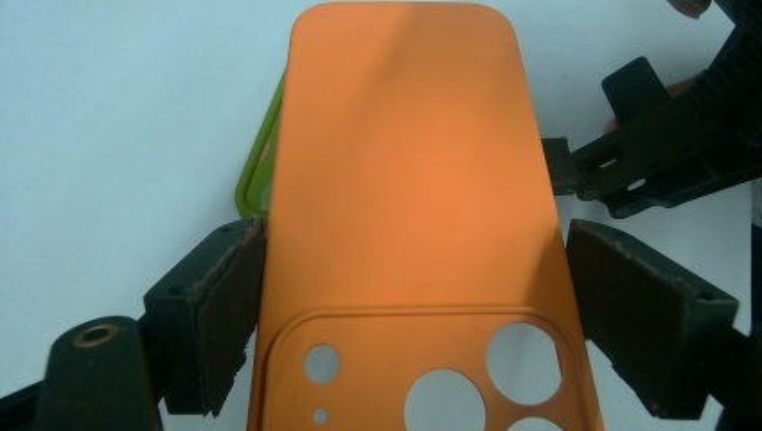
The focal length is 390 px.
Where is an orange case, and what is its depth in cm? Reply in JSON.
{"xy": [416, 255], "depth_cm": 8.5}
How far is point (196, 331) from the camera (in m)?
0.06
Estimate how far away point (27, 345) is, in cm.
17.8
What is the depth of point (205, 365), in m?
0.06
